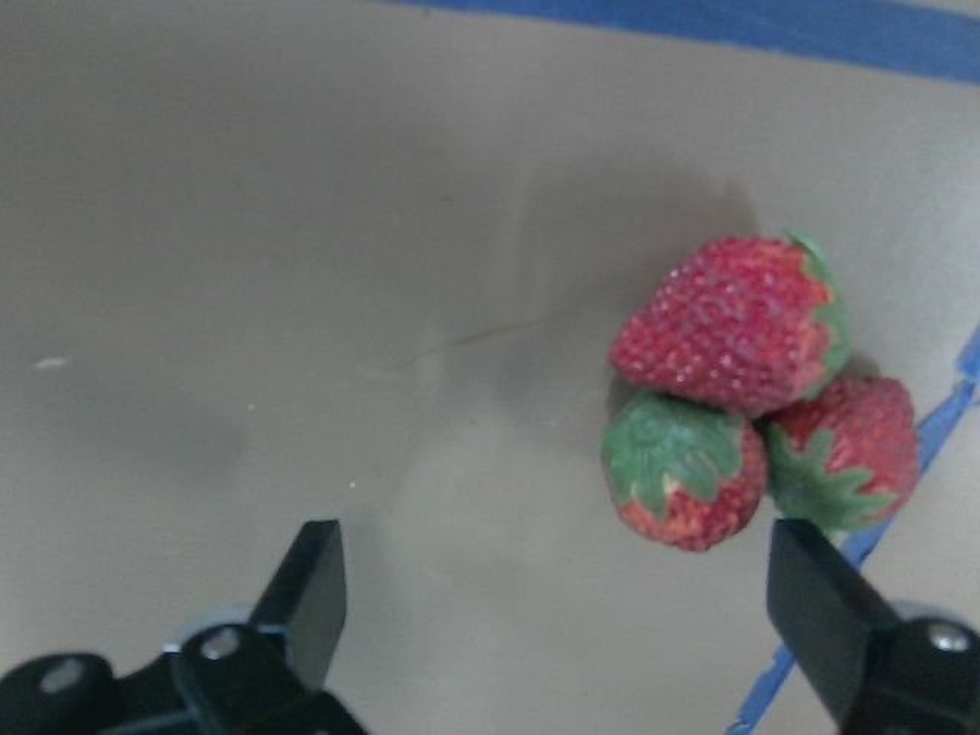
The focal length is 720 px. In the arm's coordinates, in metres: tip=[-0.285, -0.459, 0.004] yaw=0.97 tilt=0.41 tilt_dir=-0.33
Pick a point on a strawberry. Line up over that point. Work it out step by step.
Strawberry: pixel (740, 333)
Going straight down, the gripper lands at: (546, 506)
Error right in the image ≈ 0.028 m
Error up in the image ≈ 0.059 m
Image right, in the arm's axes = (cos(yaw), sin(yaw)) = (cos(0.97), sin(0.97)) = (0.565, 0.825)
Image up, in the arm's axes = (-sin(yaw), cos(yaw)) = (-0.825, 0.565)
Move = error right * image right + error up * image up = 0.028 * (0.565, 0.825) + 0.059 * (-0.825, 0.565) = (-0.033, 0.056) m
Goal = tip + move = (-0.285, -0.459) + (-0.033, 0.056) = (-0.318, -0.403) m
Length of the move = sqrt((-0.033)^2 + 0.056^2) = 0.065 m
Lined up already (within 0.02 m)? 0.065 >= 0.02, so no
